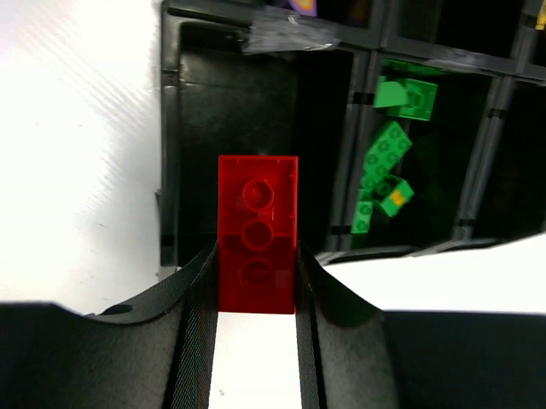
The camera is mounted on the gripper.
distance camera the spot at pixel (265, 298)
about 13.2 centimetres
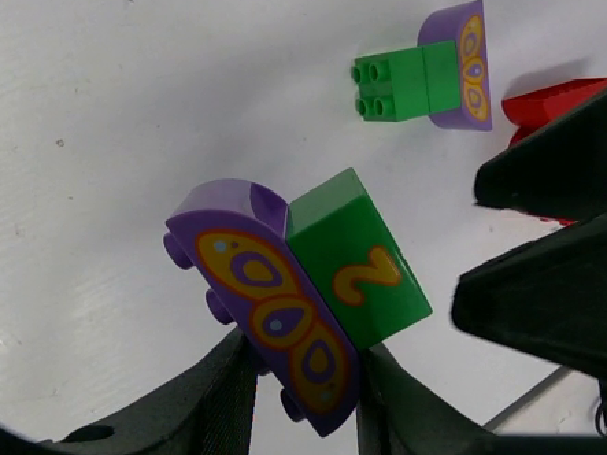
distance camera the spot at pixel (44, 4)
about 21.6 centimetres
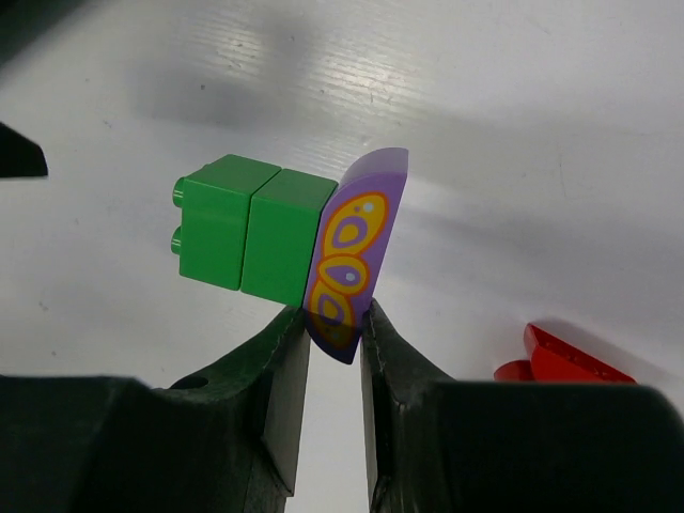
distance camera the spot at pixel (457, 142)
about 22.6 centimetres
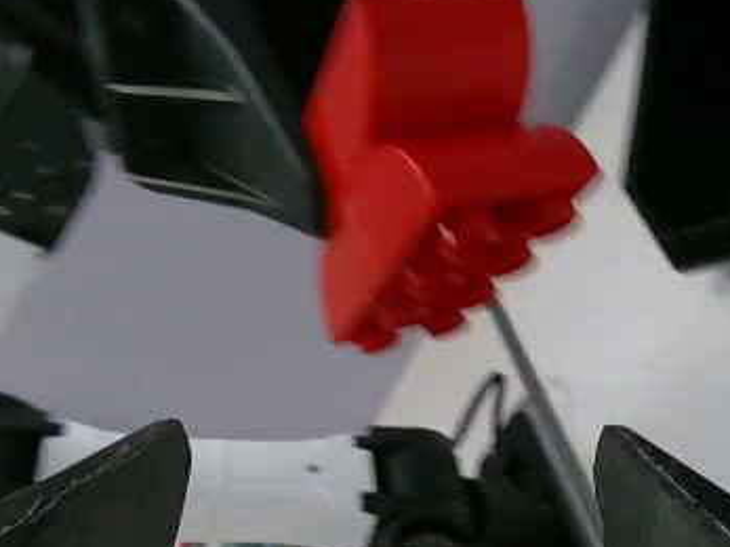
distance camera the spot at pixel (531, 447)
about 60.8 centimetres
